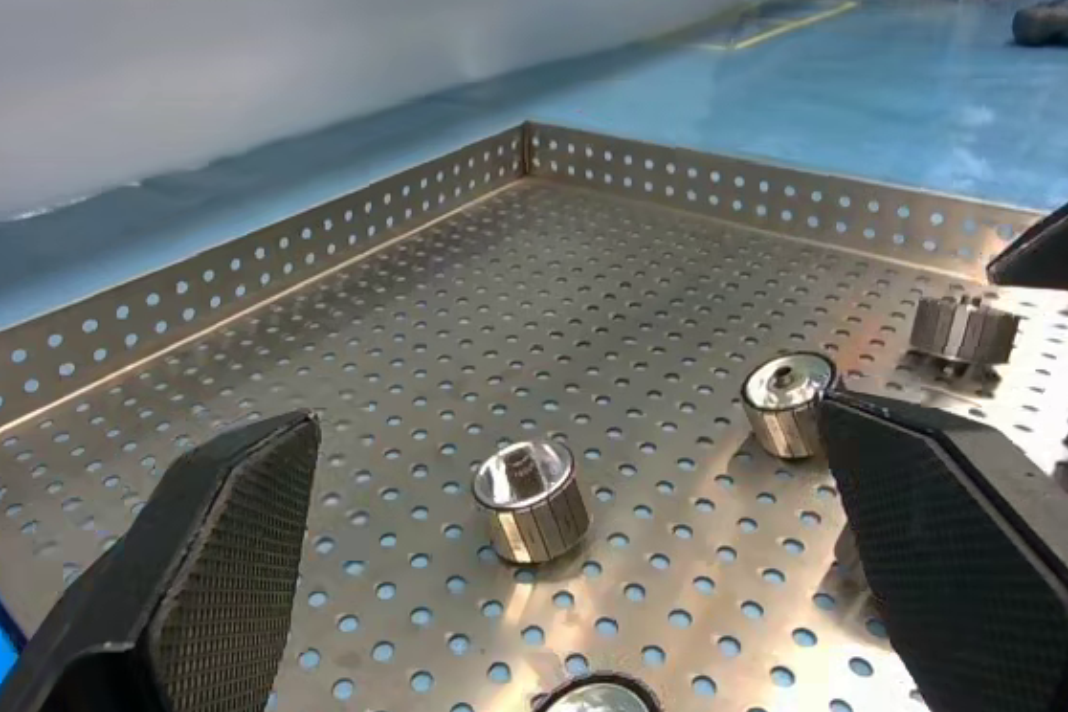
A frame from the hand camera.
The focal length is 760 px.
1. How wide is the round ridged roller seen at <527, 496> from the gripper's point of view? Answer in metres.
~0.032 metres
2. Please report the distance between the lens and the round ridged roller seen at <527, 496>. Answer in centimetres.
~25.3 centimetres
